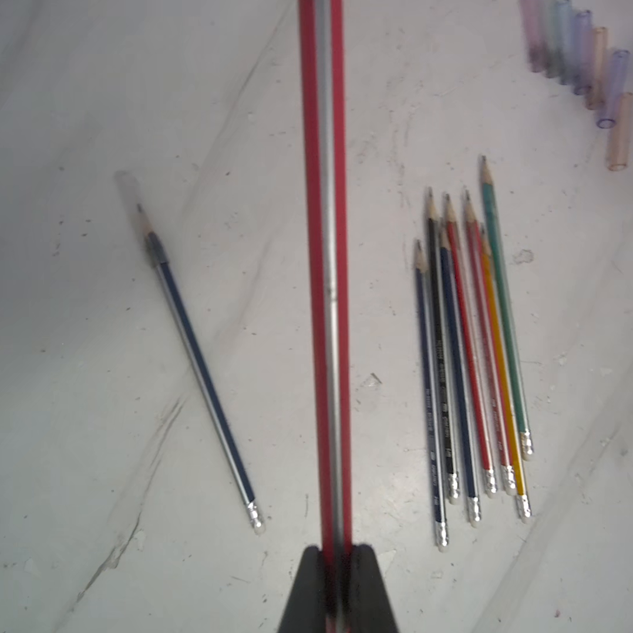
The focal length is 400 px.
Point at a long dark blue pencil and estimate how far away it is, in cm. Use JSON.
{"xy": [153, 238], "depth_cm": 21.7}
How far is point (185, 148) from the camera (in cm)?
22.3
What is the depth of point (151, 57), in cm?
21.8
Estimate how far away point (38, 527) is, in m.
0.216
